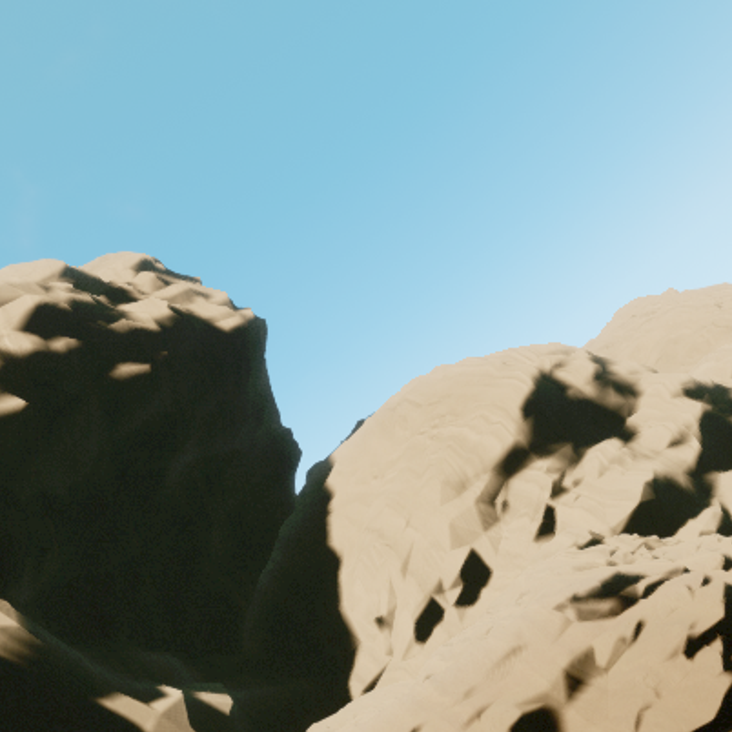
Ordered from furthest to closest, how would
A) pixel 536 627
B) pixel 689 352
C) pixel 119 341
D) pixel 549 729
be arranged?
pixel 689 352 → pixel 119 341 → pixel 536 627 → pixel 549 729

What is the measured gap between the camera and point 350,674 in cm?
2041

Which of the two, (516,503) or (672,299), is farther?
(672,299)

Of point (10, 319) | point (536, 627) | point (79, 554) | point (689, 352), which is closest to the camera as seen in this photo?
point (536, 627)

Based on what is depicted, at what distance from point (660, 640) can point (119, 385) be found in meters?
23.4

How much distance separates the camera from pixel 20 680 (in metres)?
14.7

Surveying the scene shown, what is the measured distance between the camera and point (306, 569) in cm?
2457

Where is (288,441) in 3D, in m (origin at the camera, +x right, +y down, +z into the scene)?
(-5.22, 4.98, 37.81)

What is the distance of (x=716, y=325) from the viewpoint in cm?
4269

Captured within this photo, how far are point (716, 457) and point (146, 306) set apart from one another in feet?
98.8

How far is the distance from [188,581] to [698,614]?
19.5 metres

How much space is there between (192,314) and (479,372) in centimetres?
2005

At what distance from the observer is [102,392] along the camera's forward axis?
2638 cm

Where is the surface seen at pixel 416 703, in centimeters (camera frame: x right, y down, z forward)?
(96, 686, 1198)

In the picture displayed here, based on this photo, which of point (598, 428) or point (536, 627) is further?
point (598, 428)

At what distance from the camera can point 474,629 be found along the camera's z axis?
14928 millimetres

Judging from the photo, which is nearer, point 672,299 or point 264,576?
point 264,576

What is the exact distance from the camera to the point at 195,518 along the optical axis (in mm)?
27718

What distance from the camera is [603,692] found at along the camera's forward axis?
1240cm

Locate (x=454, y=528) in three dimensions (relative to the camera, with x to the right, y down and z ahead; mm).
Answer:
(2972, 5704, 20687)

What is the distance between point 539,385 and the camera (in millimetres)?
25948

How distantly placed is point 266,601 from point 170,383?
12448mm

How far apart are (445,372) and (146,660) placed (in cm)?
1745
